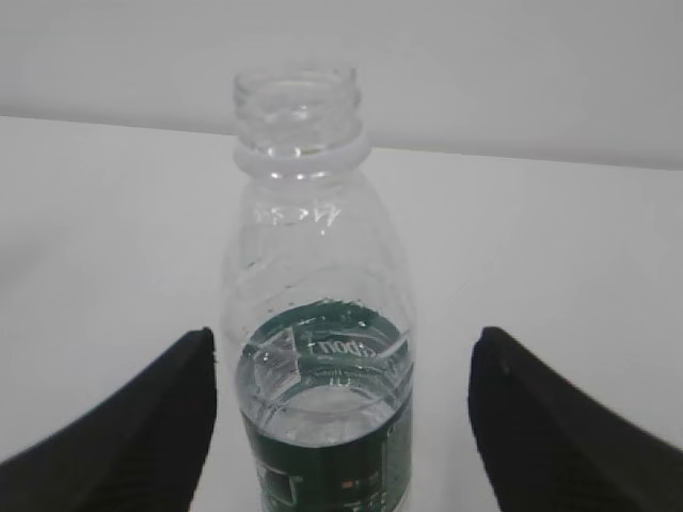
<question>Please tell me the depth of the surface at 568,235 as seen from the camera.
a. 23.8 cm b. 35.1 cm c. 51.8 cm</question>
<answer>b. 35.1 cm</answer>
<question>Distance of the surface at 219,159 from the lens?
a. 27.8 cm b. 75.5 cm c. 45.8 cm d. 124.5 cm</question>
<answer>c. 45.8 cm</answer>
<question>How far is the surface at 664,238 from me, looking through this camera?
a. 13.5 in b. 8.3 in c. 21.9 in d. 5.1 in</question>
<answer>a. 13.5 in</answer>
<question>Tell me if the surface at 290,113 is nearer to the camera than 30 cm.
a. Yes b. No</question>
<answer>b. No</answer>
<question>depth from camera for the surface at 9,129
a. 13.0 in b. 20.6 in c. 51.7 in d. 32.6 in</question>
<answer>b. 20.6 in</answer>
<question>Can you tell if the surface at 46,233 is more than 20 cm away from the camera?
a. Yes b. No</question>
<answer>a. Yes</answer>
